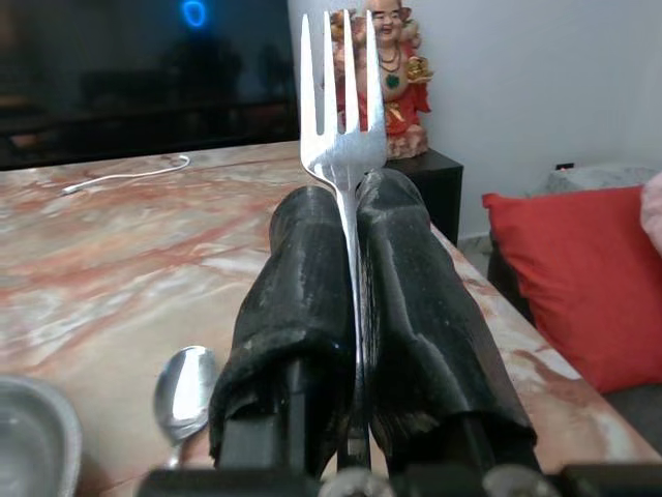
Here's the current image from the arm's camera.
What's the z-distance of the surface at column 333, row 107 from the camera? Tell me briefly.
Roughly 0.117 m from the viewpoint.

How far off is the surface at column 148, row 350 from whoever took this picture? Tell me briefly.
Somewhere near 0.308 m.

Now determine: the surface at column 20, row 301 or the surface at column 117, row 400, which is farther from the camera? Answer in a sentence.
The more distant is the surface at column 20, row 301.

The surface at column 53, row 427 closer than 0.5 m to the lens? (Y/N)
Y

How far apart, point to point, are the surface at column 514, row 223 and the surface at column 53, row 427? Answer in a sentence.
They're about 0.767 m apart.

